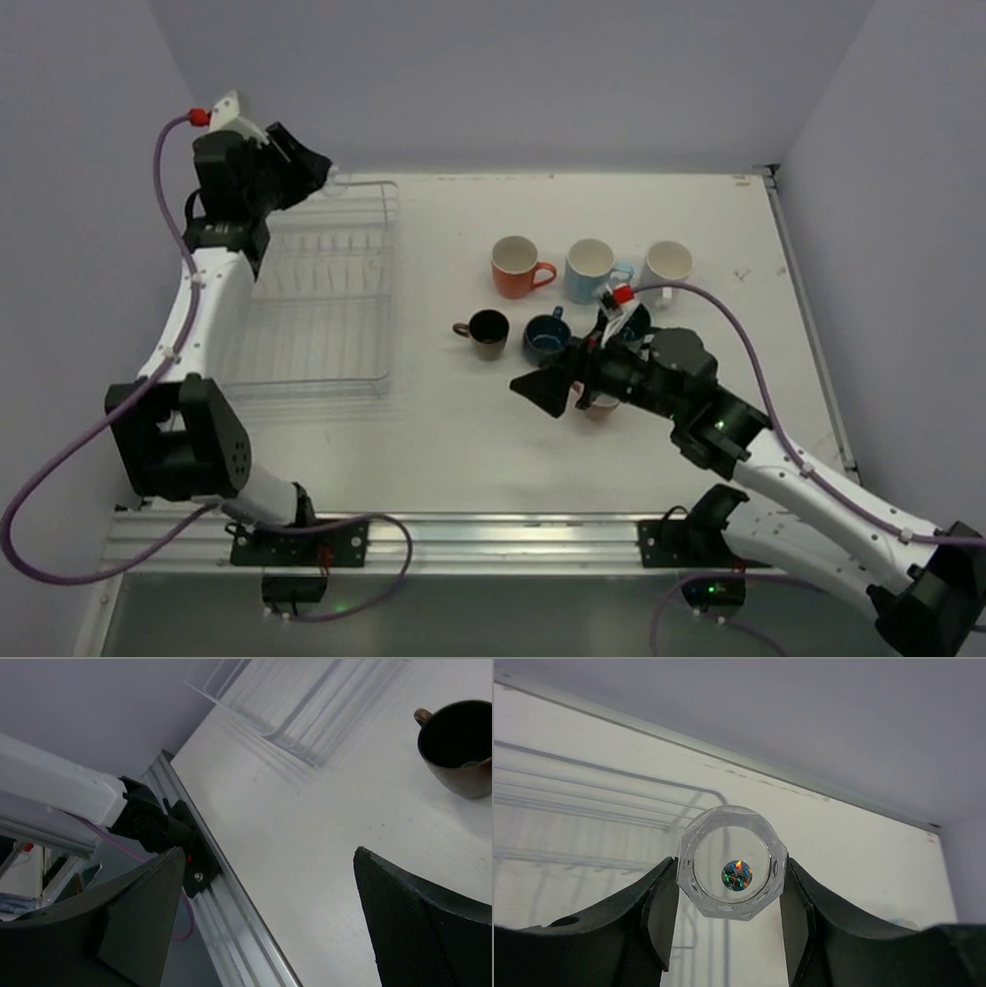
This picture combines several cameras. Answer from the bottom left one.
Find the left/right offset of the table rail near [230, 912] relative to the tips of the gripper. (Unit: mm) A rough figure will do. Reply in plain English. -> Roughly 52 millimeters to the left for the table rail near [230, 912].
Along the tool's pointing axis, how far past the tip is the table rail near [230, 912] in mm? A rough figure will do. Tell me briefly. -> Roughly 94 millimeters ahead of the tips.
